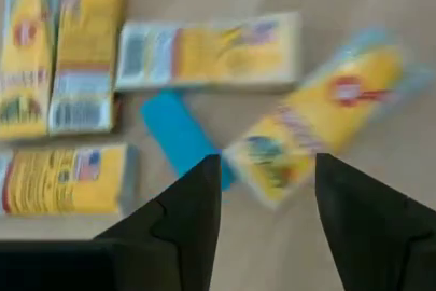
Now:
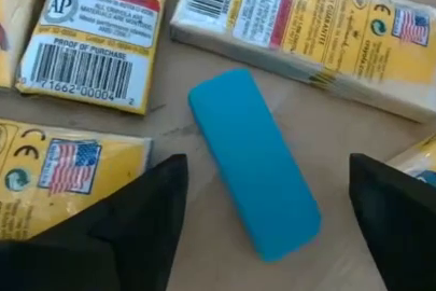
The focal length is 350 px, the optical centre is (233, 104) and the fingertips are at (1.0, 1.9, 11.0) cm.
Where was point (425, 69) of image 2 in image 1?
[275, 57]
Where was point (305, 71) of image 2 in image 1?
[198, 86]
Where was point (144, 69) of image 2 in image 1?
[108, 111]
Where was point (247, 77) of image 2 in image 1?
[167, 97]
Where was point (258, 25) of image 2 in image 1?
[162, 70]
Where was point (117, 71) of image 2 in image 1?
[93, 112]
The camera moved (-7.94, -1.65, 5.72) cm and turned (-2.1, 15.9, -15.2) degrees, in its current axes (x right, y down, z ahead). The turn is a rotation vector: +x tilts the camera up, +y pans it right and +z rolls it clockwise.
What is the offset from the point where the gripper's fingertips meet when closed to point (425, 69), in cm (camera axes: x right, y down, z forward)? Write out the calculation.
Same point in image 1: (275, 57)
Lens distortion: small
With the camera's turn undone = (275, 57) rotated by (2.1, -15.9, 15.2) degrees = (191, 44)
Parallax in x = 191 − 425 = -234 px
Pixels from centre = 191 − 233 = -42 px
Depth = (focal length × move right − pixels from centre × move ahead) / parallax = (350 × (-7.94) − (-42) × 5.72) / (-234) = (-2779 − (-240.24)) / (-234) = -2538.76 / (-234) = 10.8 cm
Right of the camera = (x − centre x) × depth / focal length = (425 − 233) × 10.8 / 350 = 5.9 cm
Down from the camera = (y − centre y) × depth / focal length = (69 − 104) × 10.8 / 350 = -1.1 cm
From the fingertips = (right, down, depth) − fingertips = (5.9, -1.1, 10.8) − (1.0, 1.9, 11.0) = (4.9, -3.0, -0.2) cm
Between the fingers? no
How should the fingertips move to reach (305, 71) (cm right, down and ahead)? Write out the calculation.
Same point in image 1: (198, 86)
Lens distortion: small
With the camera's turn undone = (198, 86) rotated by (2.1, -15.9, 15.2) degrees = (104, 49)
Parallax in x = 104 − 305 = -201 px
Pixels from centre = 104 − 233 = -129 px
Depth = (focal length × move right − pixels from centre × move ahead) / parallax = (350 × (-7.94) − (-129) × 5.72) / (-201) = (-2779 − (-737.88)) / (-201) = -2041.12 / (-201) = 10.2 cm
Right of the camera = (x − centre x) × depth / focal length = (305 − 233) × 10.2 / 350 = 2.1 cm
Down from the camera = (y − centre y) × depth / focal length = (71 − 104) × 10.2 / 350 = -1.0 cm
From the fingertips = (right, down, depth) − fingertips = (2.1, -1.0, 10.2) − (1.0, 1.9, 11.0) = (1.1, -2.9, -0.8) cm
Between the fingers? no
